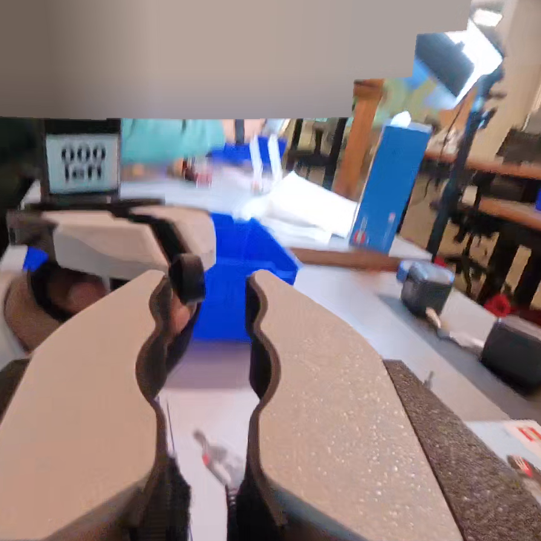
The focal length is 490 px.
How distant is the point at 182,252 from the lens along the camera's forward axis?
0.157m

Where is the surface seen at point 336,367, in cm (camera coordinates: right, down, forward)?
(1.2, 1.9, 9.4)

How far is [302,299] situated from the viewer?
0.115m

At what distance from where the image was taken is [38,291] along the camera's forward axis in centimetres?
24.3

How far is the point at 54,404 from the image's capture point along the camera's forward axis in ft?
0.256

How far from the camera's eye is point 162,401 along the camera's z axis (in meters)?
0.423

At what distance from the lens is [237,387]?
473 mm

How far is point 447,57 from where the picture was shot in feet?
2.918

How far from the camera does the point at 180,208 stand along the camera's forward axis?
0.725 feet

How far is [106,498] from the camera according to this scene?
0.063m
